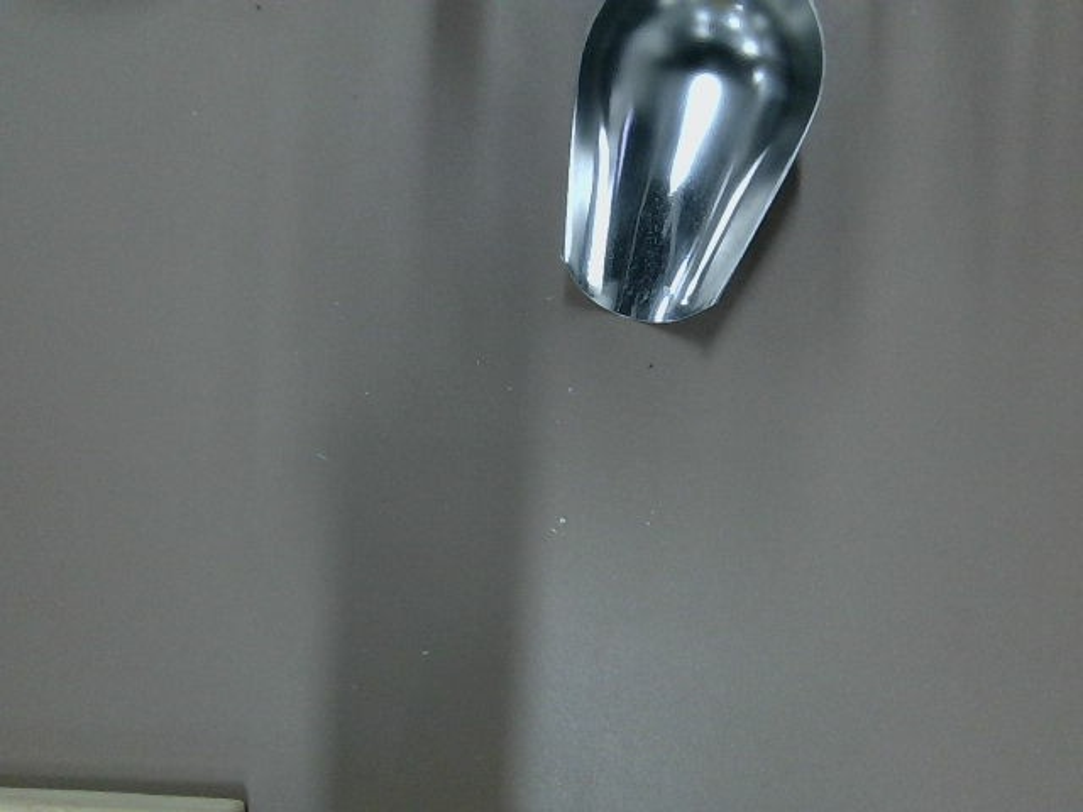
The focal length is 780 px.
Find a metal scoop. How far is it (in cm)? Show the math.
Pixel: (698, 102)
Edge pixels: (573, 148), (788, 166)
Size in the image = √((788 − 573)² + (166 − 148)²) = 216 px
Physical size ≈ 9.0 cm
Distance from the camera = focal length × physical size / size in the image = 780 × 9.0 / 216 = 32.5 cm
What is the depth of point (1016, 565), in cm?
33.7
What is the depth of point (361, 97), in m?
0.37
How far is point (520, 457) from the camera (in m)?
0.36
